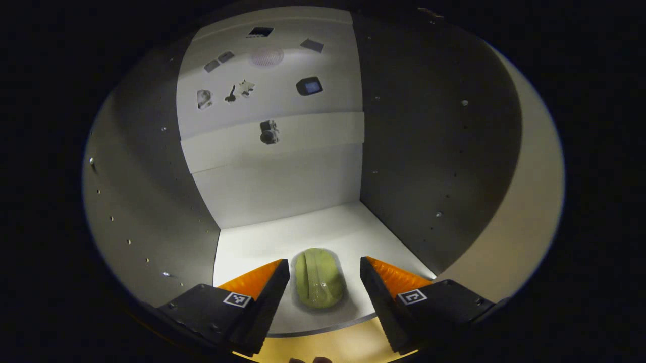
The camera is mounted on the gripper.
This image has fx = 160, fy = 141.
range to the point at (235, 221) (centimetres) = 32.0
straight-line distance the point at (237, 285) to the point at (308, 72) (centimetres) = 35.0
measured distance the point at (235, 221) to the point at (255, 110) (centimetres) = 26.8
camera range to the point at (236, 256) (centimetres) = 24.8
distant one of the point at (420, 129), the point at (237, 285) = point at (420, 129)
the point at (397, 156)–the point at (236, 256) distance (centimetres) = 35.3
camera range to the point at (255, 110) (centimetres) = 23.5
lens-to-point at (308, 72) distance (centimetres) = 22.8
